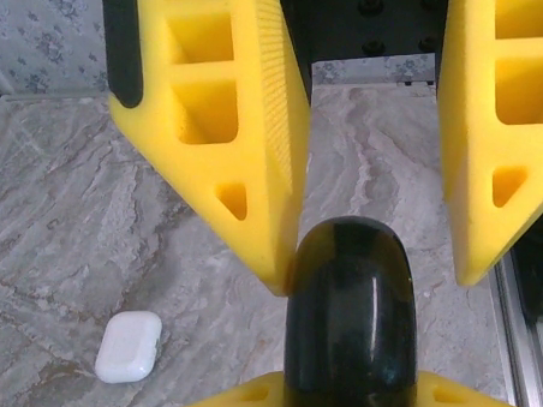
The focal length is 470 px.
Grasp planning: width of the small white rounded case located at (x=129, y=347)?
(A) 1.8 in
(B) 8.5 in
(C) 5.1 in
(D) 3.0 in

(A) 1.8 in

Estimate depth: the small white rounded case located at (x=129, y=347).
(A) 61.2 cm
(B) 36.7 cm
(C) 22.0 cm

(B) 36.7 cm

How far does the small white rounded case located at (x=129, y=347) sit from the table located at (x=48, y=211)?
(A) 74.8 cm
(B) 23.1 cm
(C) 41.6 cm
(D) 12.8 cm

(B) 23.1 cm

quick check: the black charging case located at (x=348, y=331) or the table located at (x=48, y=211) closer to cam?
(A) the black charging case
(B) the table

(A) the black charging case

